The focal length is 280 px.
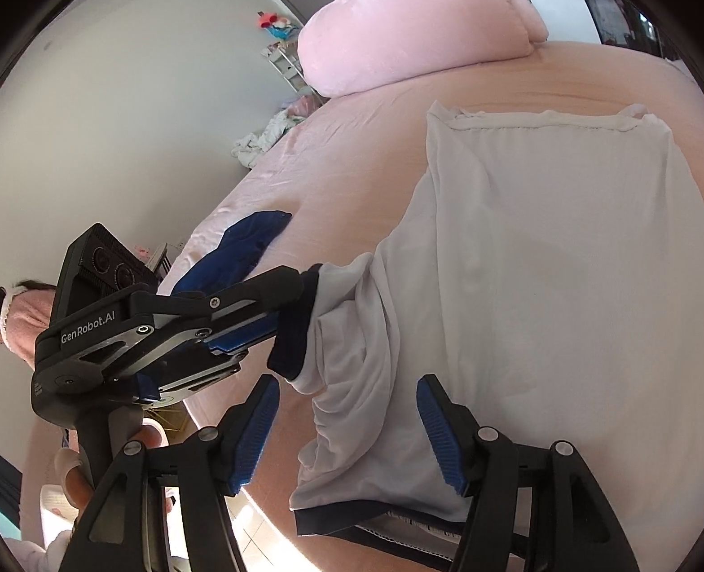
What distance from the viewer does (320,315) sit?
13.7cm

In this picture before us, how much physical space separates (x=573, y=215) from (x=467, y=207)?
88mm

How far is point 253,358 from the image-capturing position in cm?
24.4

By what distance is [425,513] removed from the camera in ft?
0.30

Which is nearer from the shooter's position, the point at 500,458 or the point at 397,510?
the point at 500,458

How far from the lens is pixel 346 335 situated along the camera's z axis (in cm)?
14.0

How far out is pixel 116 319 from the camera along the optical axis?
0.237 ft

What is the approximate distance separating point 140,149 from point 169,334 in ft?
6.61

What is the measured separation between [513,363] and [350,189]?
300mm

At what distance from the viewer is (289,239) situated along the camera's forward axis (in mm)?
354

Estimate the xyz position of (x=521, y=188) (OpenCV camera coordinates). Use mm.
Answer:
(146, -88, 197)

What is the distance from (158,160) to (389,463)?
2.07 m

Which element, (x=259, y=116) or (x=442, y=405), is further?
(x=259, y=116)

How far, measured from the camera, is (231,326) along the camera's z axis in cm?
11.3

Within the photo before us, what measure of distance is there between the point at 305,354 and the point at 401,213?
183 mm

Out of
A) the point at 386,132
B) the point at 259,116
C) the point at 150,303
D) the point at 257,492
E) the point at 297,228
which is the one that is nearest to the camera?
the point at 150,303

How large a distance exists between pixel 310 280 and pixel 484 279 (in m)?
0.10

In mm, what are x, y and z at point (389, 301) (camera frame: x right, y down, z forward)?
(22, 9, 161)

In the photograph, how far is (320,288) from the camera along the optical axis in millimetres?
138

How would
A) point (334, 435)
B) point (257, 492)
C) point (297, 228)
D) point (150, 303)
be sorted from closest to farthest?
1. point (150, 303)
2. point (334, 435)
3. point (257, 492)
4. point (297, 228)

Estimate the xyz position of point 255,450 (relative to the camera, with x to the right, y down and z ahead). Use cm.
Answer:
(-3.1, 5.3, 7.4)

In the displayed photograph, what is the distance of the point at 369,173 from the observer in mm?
355

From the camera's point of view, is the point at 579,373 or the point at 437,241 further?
the point at 437,241
